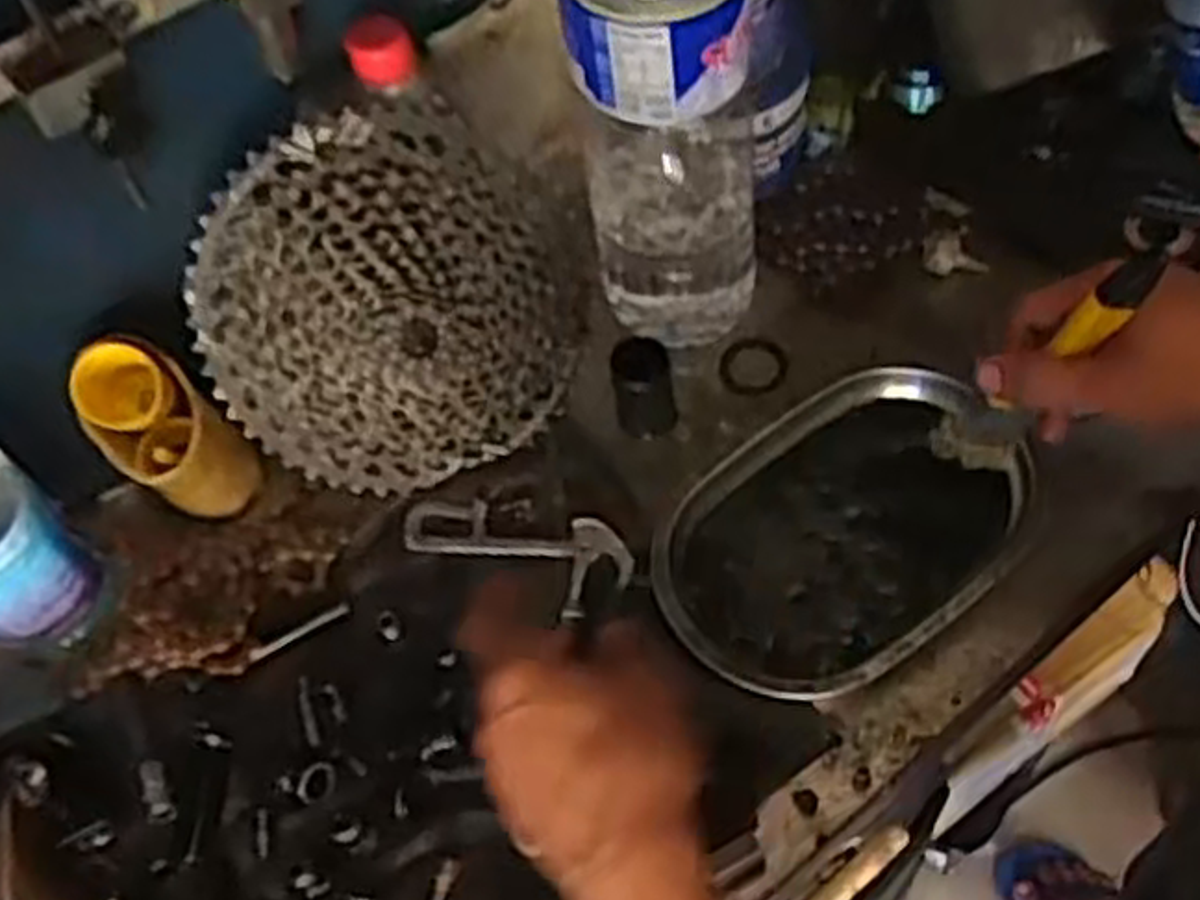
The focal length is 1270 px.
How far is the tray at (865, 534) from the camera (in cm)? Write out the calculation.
Endpoints: (674, 639), (974, 399)
Real size: about 20.9 cm
Size in the image = sqrt((974 - 674)^2 + (639 - 399)^2) = 384 px
Distance from the camera = focal length * real size / size in the image = 1270 * 20.9 / 384 = 69.1 cm
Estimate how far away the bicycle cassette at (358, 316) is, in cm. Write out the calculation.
Endpoints: (302, 116), (452, 479)
Real size: about 20.0 cm
Size in the image = sqrt((452 - 302)^2 + (479 - 116)^2) = 393 px
Distance from the camera = focal length * real size / size in the image = 1270 * 20.0 / 393 = 64.6 cm
